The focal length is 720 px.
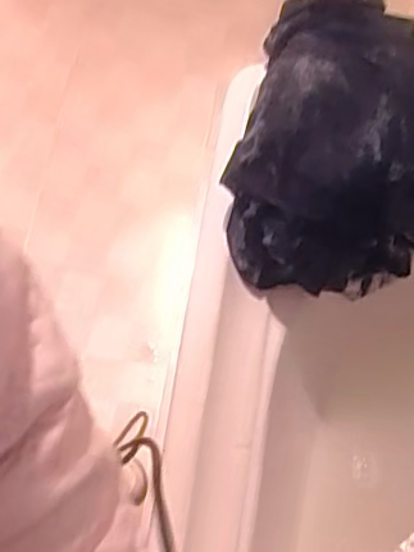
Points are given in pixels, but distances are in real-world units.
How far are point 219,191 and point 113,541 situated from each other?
260mm

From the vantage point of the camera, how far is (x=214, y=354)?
542 mm

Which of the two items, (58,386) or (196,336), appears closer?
(58,386)

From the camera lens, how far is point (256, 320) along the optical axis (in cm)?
51.5

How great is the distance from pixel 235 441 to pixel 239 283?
0.12 meters

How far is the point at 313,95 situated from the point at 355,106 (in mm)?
28

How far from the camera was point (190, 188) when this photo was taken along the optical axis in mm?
1520

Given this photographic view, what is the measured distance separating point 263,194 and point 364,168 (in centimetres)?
6.6

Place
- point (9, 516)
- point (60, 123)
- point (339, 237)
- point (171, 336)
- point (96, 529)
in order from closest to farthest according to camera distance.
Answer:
point (9, 516) → point (96, 529) → point (339, 237) → point (171, 336) → point (60, 123)

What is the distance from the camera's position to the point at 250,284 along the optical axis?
1.663 feet

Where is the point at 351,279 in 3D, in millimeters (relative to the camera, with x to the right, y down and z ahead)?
(106, 3, 522)

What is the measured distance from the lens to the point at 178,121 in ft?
5.38

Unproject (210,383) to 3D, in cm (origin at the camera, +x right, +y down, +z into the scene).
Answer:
(0.3, 8.2, 54.8)

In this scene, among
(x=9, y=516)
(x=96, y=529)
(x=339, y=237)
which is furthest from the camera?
(x=339, y=237)

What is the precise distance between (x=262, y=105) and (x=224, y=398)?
0.21 metres

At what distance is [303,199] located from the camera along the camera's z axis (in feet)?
1.51

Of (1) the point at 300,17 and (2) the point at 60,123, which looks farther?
(2) the point at 60,123

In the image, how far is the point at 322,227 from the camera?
456 mm

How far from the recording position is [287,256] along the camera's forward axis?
470mm

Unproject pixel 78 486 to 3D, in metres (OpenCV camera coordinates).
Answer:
(-0.051, 0.083, 0.283)

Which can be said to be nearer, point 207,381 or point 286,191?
point 286,191

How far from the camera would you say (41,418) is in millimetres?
267

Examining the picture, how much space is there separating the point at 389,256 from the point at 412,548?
0.722 feet
